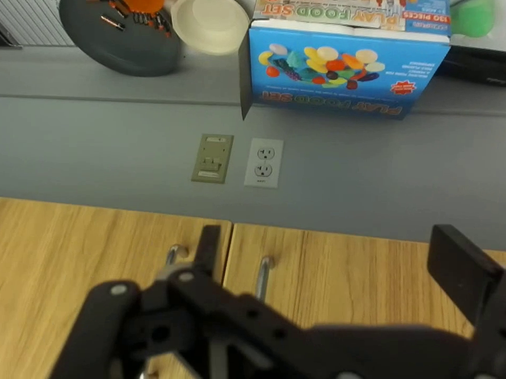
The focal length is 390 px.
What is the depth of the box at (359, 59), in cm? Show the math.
Real size ~ 29.4 cm
Opposite edges: (240, 59), (442, 59)
Size in pixels = 442 - 240 = 202 px
Distance = focal length * real size / size in pixels = 390 * 29.4 / 202 = 56.8 cm
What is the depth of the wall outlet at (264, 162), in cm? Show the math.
Real size ~ 6.7 cm
Opposite edges: (247, 160), (280, 165)
Size in pixels = sqrt((280 - 247)**2 + (165 - 160)**2) = 33 px
Distance = focal length * real size / size in pixels = 390 * 6.7 / 33 = 79.2 cm
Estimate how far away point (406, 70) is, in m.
0.585
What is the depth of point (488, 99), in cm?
76.3
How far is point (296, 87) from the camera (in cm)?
67.1
